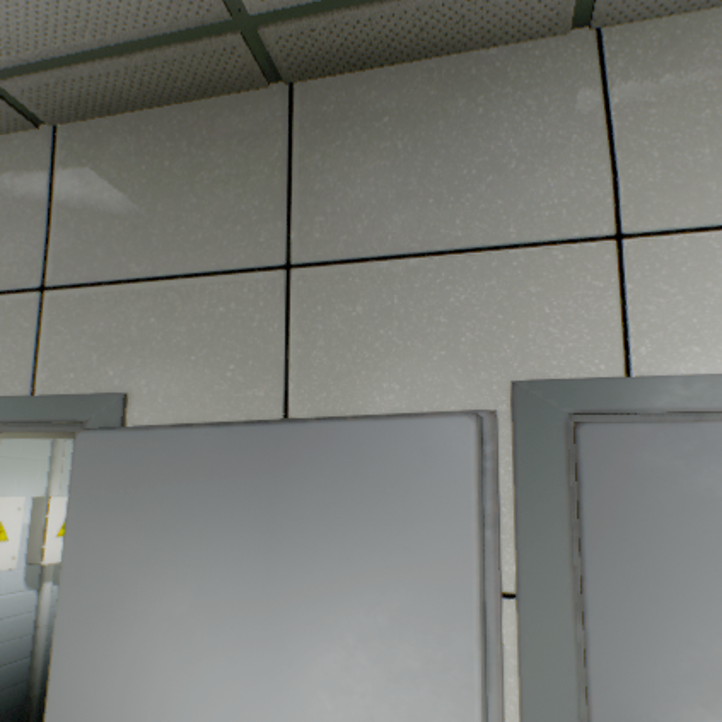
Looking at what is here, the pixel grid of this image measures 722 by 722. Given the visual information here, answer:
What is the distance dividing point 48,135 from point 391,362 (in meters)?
1.71

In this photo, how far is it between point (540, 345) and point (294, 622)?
1005 millimetres

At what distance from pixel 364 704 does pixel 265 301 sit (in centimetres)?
121

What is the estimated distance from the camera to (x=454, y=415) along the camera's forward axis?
1265mm

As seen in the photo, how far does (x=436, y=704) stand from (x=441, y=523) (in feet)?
1.26

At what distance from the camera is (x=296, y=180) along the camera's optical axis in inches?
75.3

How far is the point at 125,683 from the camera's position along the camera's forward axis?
146 centimetres

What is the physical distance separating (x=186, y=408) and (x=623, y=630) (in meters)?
1.43

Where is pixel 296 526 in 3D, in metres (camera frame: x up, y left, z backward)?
(-0.43, 0.17, -1.36)

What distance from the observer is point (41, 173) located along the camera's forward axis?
2207 mm

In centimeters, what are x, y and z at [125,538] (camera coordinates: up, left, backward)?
(-53, 70, -158)

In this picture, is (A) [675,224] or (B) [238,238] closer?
(A) [675,224]

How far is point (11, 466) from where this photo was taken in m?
3.97

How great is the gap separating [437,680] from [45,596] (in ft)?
13.5

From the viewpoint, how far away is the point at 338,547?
4.27 ft

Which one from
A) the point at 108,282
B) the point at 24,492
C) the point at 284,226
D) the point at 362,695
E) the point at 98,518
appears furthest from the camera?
the point at 24,492

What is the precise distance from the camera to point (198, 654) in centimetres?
139

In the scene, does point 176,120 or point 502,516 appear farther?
point 176,120

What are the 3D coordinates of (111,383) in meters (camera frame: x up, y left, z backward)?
(-0.08, 0.87, -1.90)

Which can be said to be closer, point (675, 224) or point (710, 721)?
point (710, 721)

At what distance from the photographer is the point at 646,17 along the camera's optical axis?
1736 mm

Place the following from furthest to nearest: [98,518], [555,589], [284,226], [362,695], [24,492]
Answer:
1. [24,492]
2. [284,226]
3. [98,518]
4. [555,589]
5. [362,695]

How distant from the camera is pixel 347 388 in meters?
1.69
